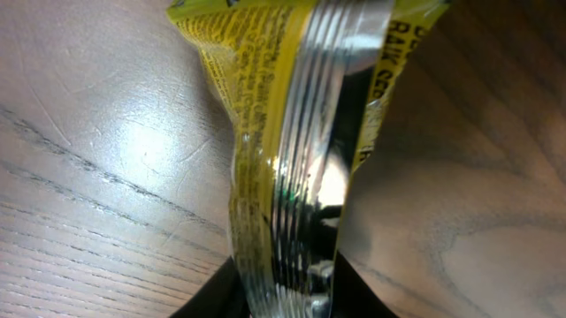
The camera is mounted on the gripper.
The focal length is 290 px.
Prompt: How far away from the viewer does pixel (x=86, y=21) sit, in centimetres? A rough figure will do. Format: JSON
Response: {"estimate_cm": 7}

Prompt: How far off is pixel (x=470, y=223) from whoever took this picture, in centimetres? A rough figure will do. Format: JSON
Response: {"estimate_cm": 13}

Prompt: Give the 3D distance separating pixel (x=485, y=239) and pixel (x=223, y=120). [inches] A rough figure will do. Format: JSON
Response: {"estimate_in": 5}

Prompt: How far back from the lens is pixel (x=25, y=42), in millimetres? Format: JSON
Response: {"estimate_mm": 70}

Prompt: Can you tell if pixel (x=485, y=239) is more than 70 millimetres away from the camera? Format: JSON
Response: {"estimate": true}

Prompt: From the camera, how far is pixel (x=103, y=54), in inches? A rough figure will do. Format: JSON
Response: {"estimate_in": 3}

